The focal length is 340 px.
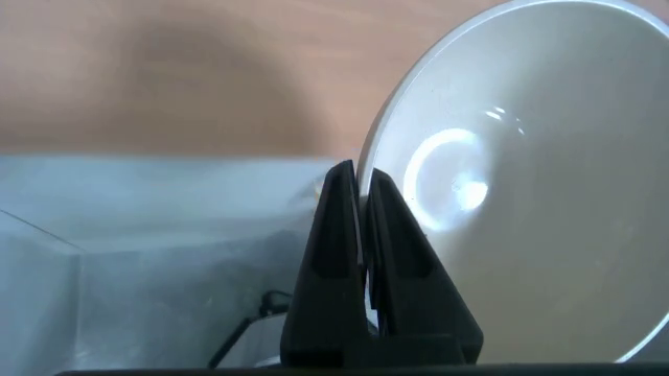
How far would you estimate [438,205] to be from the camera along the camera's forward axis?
16.1 cm

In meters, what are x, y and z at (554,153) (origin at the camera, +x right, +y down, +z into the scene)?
(0.101, -0.017, 0.154)

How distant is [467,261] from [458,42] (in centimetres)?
10.1

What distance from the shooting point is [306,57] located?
0.284 meters

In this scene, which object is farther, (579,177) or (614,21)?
(579,177)

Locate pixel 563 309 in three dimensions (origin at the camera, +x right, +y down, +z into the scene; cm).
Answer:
(10.0, 5.2, 14.6)

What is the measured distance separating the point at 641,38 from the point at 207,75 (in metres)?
0.232

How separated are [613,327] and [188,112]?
0.824ft

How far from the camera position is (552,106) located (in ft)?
0.479

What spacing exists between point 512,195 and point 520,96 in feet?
0.153

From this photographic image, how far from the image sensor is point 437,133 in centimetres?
15.1

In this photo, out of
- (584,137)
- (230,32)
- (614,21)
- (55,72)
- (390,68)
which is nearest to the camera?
(614,21)

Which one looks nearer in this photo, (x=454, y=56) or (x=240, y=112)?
(x=454, y=56)

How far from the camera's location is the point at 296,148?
9.99 inches

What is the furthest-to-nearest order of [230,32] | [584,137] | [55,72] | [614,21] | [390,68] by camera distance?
1. [390,68]
2. [230,32]
3. [55,72]
4. [584,137]
5. [614,21]

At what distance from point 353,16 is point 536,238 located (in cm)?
26.4

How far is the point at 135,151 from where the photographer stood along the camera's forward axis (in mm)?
204

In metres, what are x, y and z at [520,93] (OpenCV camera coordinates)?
(0.079, -0.042, 0.144)

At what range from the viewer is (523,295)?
0.504 feet

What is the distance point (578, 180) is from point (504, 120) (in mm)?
43

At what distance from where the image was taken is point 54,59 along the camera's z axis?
197mm

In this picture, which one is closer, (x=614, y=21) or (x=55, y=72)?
(x=614, y=21)

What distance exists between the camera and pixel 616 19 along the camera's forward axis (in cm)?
11.2
